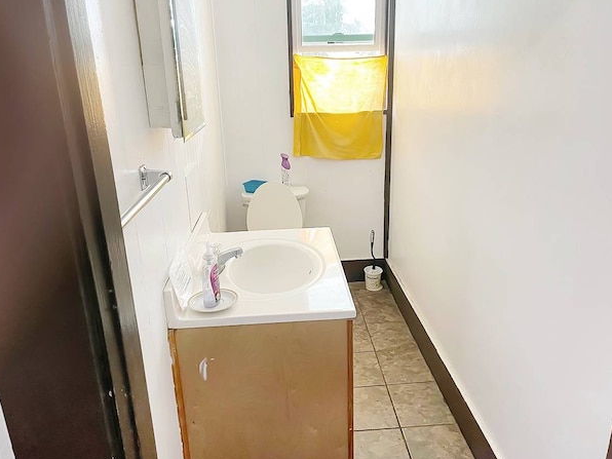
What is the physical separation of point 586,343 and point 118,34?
125cm

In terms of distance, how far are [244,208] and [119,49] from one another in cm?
198

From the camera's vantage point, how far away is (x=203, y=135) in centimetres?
216

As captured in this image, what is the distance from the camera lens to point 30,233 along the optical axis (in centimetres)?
56

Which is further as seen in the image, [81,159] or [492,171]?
[492,171]

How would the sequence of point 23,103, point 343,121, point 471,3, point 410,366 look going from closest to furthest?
point 23,103 → point 471,3 → point 410,366 → point 343,121

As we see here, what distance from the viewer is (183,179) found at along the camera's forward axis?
1642 millimetres

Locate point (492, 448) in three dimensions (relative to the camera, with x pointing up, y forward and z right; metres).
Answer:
(-0.74, 1.66, 0.63)

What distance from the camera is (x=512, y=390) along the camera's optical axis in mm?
1520

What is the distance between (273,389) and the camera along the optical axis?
1431 mm

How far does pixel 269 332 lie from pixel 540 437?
0.81m

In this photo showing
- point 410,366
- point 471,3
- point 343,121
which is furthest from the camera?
point 343,121

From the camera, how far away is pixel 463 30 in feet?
5.87

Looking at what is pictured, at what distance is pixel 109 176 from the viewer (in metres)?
0.65

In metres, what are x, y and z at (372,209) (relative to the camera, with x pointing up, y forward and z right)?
(0.13, 3.12, 0.42)

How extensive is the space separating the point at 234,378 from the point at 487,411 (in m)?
0.92

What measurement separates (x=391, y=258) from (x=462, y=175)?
131cm

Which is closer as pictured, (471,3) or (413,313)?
(471,3)

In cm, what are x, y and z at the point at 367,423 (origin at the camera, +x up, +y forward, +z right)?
(-80, 200, 25)

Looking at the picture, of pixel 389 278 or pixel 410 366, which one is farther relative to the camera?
pixel 389 278

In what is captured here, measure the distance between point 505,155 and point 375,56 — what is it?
5.05 feet

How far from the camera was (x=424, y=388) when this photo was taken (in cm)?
221

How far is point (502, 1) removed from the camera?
4.82 feet
